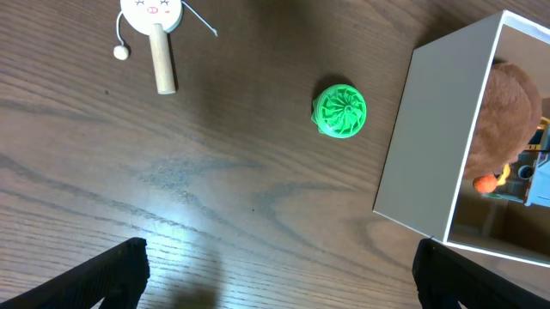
Prompt: Claim one: the brown plush sits left of the green round toy. Claim two: the brown plush sits right of the green round toy. Which claim is true, the first claim or the second claim?
Response: the second claim

Prompt: From the camera's view, the space between the green round toy and the brown plush lies on which side of the brown plush, right or left?
Response: left

